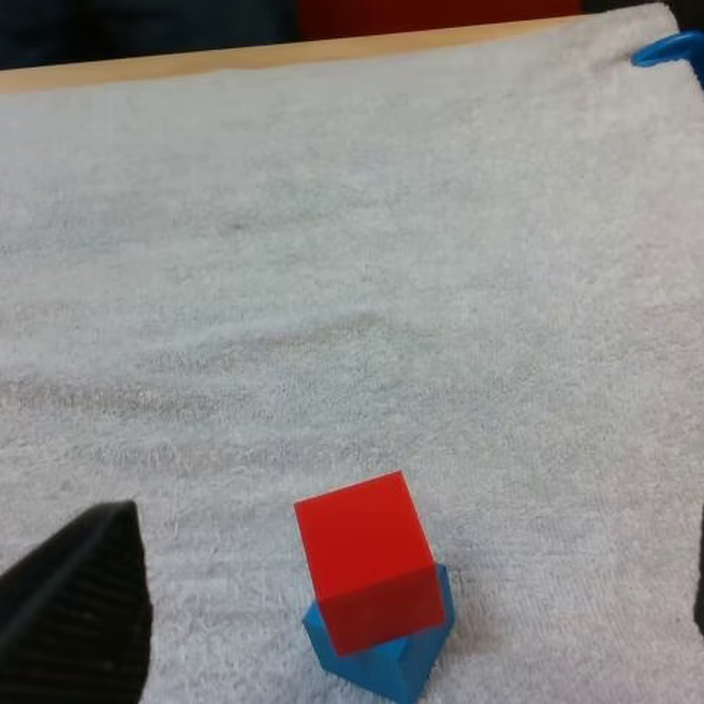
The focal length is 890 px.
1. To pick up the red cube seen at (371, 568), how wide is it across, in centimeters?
3.8 cm.
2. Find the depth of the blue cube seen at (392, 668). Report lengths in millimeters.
303 mm.
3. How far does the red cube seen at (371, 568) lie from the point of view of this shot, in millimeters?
281 mm.
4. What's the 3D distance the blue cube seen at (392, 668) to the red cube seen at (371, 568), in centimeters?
4.5 cm.
